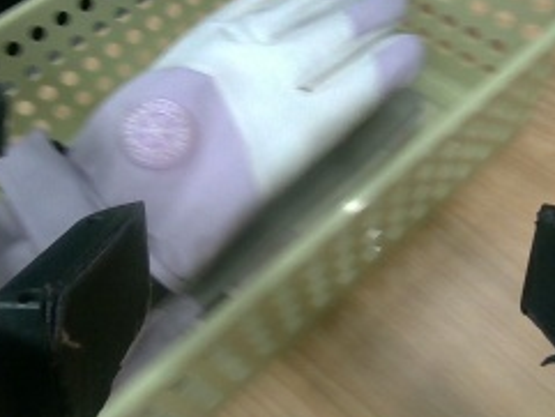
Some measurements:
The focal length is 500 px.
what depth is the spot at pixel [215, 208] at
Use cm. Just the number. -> 18.8
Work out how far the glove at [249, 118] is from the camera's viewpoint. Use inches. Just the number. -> 8.0
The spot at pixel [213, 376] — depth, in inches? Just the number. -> 7.2
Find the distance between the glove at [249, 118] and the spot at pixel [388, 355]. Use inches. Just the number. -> 4.6
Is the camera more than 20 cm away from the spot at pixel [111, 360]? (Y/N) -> N
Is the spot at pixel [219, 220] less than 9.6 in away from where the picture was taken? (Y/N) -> Y
